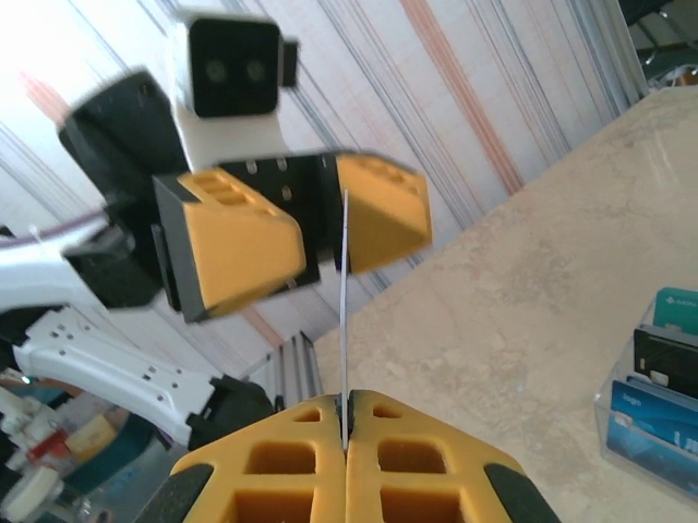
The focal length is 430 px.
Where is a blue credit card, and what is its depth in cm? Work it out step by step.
Location: (662, 413)
Opposite edges: (649, 433), (665, 389)
Size in the image = √((665 - 649)² + (433 - 389)²) = 47 px
Real size ≈ 3.2 cm
Depth = focal length × real size / size in the image = 430 × 3.2 / 47 = 29.3 cm
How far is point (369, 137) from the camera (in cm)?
71.1
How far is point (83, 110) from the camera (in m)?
0.230
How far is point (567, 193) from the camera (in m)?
0.627
